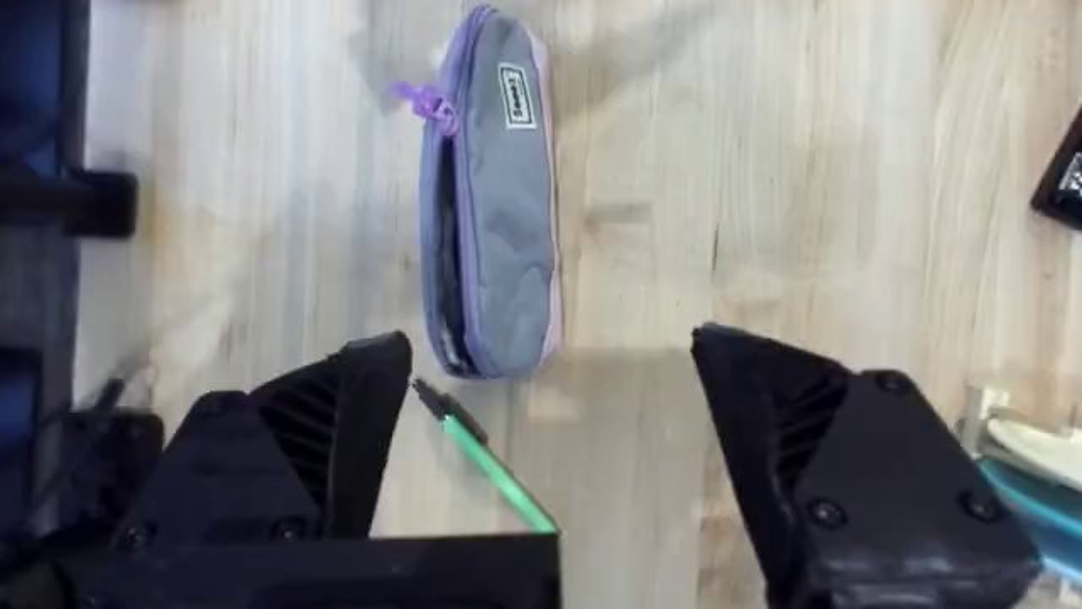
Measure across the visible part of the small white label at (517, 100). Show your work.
True span ≈ 3.6 cm
Edges: (512, 65), (521, 127)
Apparent span = √((521 - 512)² + (127 - 65)²) = 63 px
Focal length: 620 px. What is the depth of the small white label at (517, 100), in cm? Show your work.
Distance from the camera = focal length · true span / apparent span = 620 · 3.6 / 63 = 35.4 cm
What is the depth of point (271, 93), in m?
0.434
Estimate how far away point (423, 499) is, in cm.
43.0
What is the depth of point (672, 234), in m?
0.418
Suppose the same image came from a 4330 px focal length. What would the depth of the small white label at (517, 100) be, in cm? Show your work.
Distance from the camera = focal length · true span / apparent span = 4330 · 3.6 / 63 = 247.4 cm
